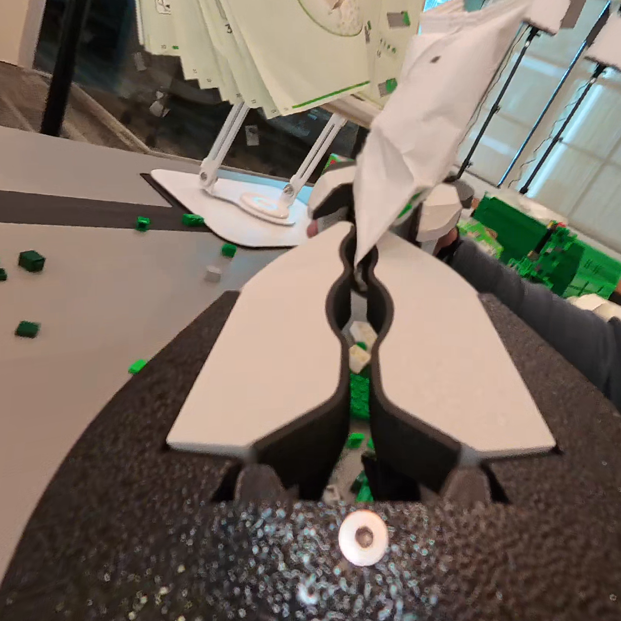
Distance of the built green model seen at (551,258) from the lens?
65.7 cm
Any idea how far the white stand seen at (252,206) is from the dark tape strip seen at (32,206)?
21.6 cm
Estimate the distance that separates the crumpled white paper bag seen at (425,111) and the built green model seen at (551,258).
66.9 cm
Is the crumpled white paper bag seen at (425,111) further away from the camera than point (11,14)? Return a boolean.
False
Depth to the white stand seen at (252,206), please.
47.6 cm
